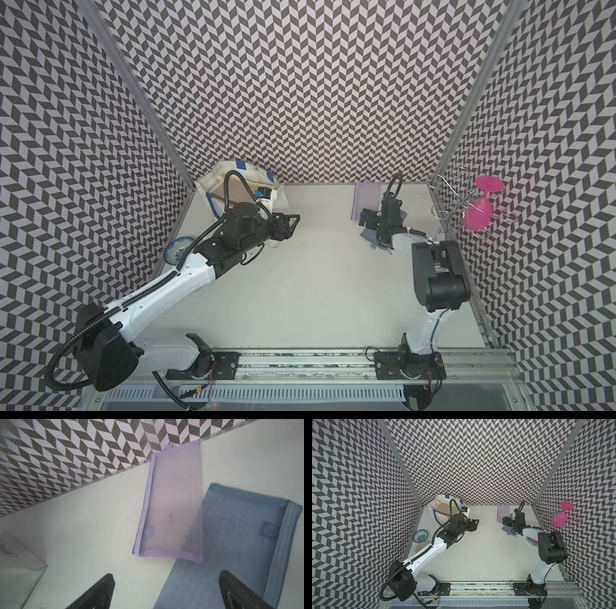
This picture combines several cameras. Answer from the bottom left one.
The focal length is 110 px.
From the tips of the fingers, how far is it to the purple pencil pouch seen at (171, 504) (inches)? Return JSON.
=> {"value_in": 5.3}
